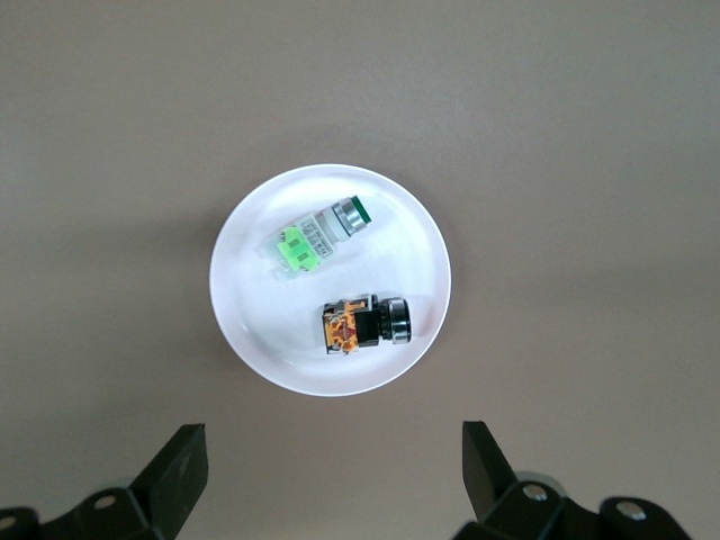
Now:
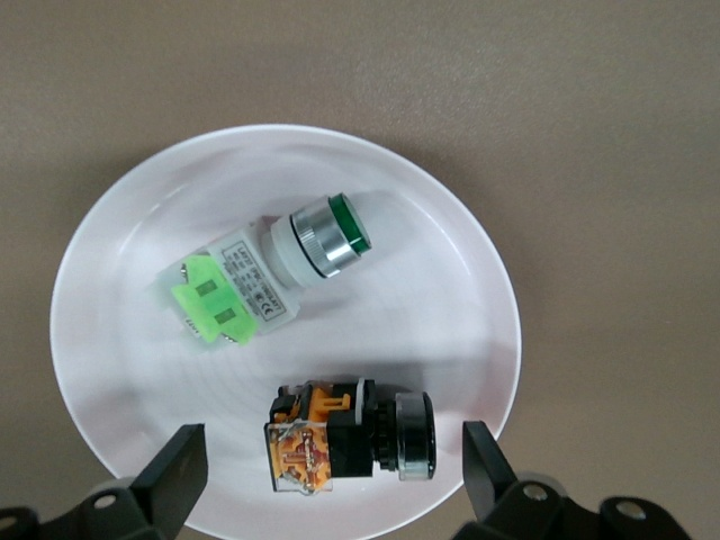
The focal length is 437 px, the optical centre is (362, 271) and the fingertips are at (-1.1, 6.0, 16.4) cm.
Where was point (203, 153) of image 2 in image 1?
[287, 180]
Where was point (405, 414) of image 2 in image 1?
[394, 308]
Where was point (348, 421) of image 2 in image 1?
[365, 310]
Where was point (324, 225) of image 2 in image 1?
[350, 209]
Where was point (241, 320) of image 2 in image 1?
[310, 258]
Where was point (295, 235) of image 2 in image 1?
[336, 215]
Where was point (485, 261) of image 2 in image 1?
[429, 227]
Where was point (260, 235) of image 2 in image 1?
[318, 216]
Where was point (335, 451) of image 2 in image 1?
[359, 326]
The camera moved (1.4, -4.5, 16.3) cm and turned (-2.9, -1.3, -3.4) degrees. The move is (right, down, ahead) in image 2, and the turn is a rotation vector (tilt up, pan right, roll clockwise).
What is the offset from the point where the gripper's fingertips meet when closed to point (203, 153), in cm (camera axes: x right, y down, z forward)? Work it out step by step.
Same point in image 1: (287, 180)
Lens distortion: small
Corrected for the turn = (287, 180) rotated by (2.9, 1.3, 3.4) degrees = (303, 153)
Parallax in x = 303 - 203 = 100 px
Pixels from centre = 303 - 362 = -59 px
Depth = (focal length * move right - pixels from centre * move ahead) / parallax = (437 * 1.4 - (-59) * 16.3) / 100 = (611.8 - (-961.7)) / 100 = 1573.5 / 100 = 15.7 cm
Right of the camera = (x - centre x) * depth / focal length = (203 - 362) * 15.7 / 437 = -5.7 cm
Down from the camera = (y - centre y) * depth / focal length = (153 - 271) * 15.7 / 437 = -4.2 cm
From the fingertips = (right, down, depth) - fingertips = (-5.7, -4.2, 15.7) - (-1.1, 6.0, 16.4) = (-4.6, -10.2, -0.7) cm
Would the fingertips close on that exact spot? no
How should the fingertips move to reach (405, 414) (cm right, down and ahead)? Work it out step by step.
Same point in image 1: (394, 308)
Lens distortion: small
Corrected for the turn = (394, 308) rotated by (2.9, 1.3, 3.4) degrees = (402, 288)
Parallax in y = 288 - 414 = -126 px
Pixels from centre = 288 - 271 = 17 px
Depth = (focal length * move down - pixels from centre * move ahead) / parallax = (437 * (-4.5) - 17 * 16.3) / (-126) = (-1966.5 - 277.1) / (-126) = -2243.6 / (-126) = 17.8 cm
Right of the camera = (x - centre x) * depth / focal length = (405 - 362) * 17.8 / 437 = 1.8 cm
Down from the camera = (y - centre y) * depth / focal length = (414 - 271) * 17.8 / 437 = 5.8 cm
From the fingertips = (right, down, depth) - fingertips = (1.8, 5.8, 17.8) - (-1.1, 6.0, 16.4) = (2.9, -0.2, 1.4) cm
Would the fingertips close on that exact spot? maybe
